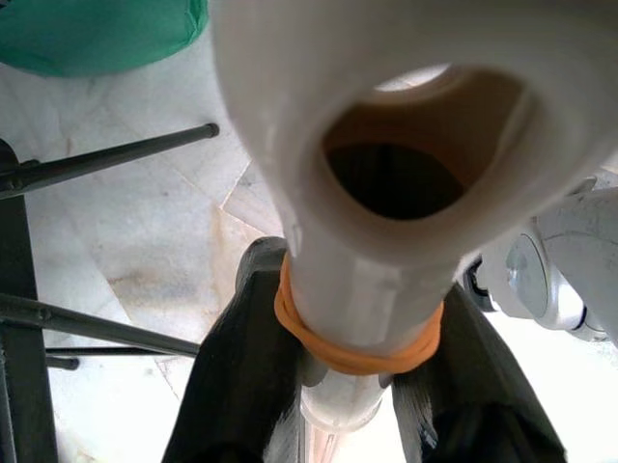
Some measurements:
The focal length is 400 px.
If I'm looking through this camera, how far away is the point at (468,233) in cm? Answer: Roughly 7 centimetres
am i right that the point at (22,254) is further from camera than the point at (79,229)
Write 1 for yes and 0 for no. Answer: 0
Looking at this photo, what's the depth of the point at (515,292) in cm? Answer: Roughly 30 centimetres
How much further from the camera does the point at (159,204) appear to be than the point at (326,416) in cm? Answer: Roughly 65 centimetres
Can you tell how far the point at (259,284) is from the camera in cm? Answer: Roughly 7 centimetres
